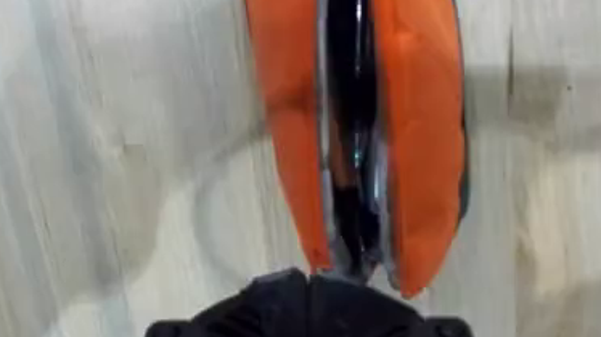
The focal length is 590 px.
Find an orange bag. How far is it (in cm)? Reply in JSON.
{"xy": [355, 40], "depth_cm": 20.6}
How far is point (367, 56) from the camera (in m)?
0.208
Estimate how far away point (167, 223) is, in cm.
34.5
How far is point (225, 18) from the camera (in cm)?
30.2
